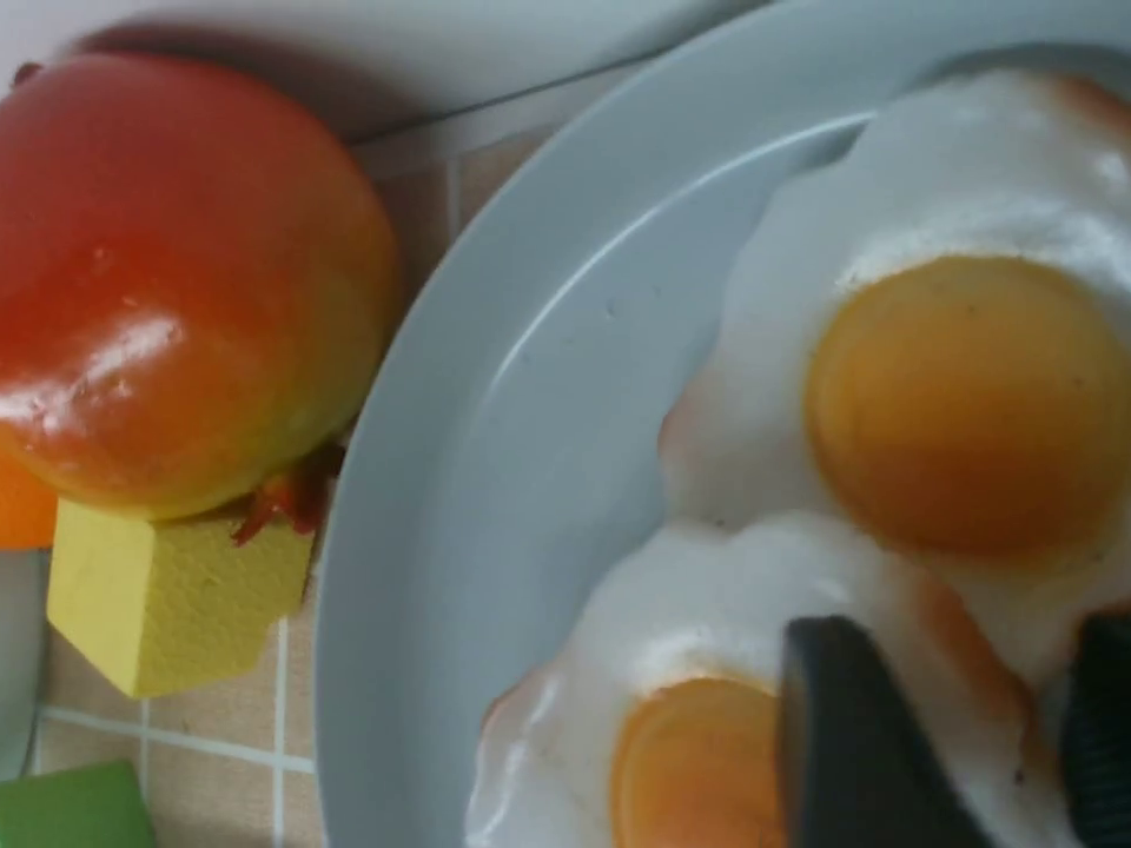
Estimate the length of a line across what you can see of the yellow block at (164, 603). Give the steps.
True size ~ 4.6 cm
Opposite edges: (49, 595), (290, 613)
Size in the image = sqrt((290 - 49)**2 + (613 - 595)**2) = 242 px
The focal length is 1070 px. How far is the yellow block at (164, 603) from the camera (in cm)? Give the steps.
Distance from the camera = focal length * true size / size in the image = 1070 * 4.6 / 242 = 20.3 cm
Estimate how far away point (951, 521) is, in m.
0.131
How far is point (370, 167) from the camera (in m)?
0.214
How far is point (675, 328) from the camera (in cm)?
16.1
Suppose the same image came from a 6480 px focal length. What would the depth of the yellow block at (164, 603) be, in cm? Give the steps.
Distance from the camera = focal length * true size / size in the image = 6480 * 4.6 / 242 = 123.2 cm
